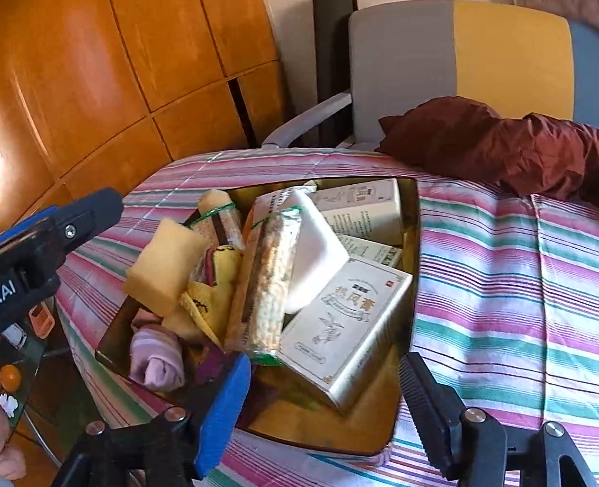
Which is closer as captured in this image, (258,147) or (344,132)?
(344,132)

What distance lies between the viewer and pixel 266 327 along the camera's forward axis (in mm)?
165

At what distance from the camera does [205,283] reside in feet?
0.691

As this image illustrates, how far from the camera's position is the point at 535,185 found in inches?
10.94

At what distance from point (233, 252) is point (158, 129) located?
91.4 centimetres

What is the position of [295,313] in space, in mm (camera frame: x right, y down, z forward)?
(-3, 46, 190)

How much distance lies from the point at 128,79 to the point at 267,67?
68.9 centimetres

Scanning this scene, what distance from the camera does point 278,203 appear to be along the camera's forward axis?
29.7 cm

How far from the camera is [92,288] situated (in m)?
0.412

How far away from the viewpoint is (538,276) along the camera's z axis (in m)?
0.211

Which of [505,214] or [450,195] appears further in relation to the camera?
[450,195]

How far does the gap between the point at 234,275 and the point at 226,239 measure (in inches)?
3.10

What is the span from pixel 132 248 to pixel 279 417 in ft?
1.366

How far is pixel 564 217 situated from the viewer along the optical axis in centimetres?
25.9

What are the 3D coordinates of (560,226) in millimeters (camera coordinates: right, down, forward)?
(316, -34, 250)

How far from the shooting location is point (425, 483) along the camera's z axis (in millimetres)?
123

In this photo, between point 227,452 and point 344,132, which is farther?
point 344,132

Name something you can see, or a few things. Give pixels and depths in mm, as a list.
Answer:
- rolled pink sock (154, 355): 196 mm
- cracker pack (268, 289): 174 mm
- dark gold tray (325, 426): 177 mm
- yellow sponge (162, 266): 235 mm
- cream medicine box (348, 322): 171 mm
- striped cloth (538, 327): 175 mm
